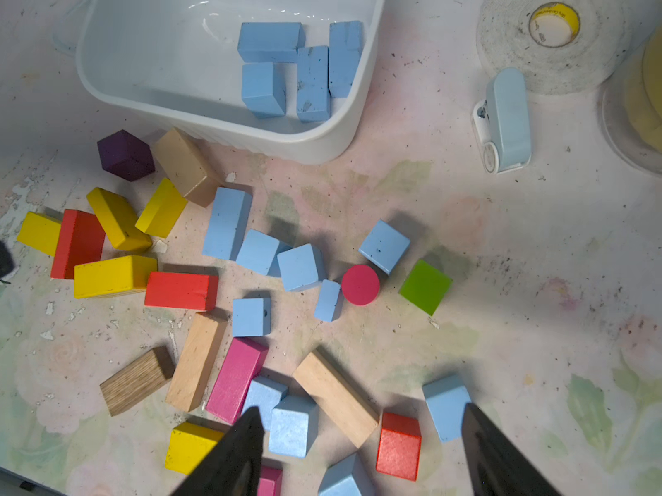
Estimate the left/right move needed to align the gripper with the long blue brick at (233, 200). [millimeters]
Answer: Left 113 mm.
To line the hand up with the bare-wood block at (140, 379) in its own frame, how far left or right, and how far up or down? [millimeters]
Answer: Left 192 mm, down 113 mm.
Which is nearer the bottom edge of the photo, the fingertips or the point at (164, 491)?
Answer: The point at (164, 491).
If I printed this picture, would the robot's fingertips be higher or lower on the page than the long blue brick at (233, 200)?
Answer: Lower.
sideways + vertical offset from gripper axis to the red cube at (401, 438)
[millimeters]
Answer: Right 33 mm, down 111 mm.
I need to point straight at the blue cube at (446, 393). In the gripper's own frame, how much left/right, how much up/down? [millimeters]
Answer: Right 64 mm, down 84 mm.
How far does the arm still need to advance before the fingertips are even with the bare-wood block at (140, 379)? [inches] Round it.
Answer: About 4 in.
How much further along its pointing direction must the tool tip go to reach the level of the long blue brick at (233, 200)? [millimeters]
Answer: About 187 mm.
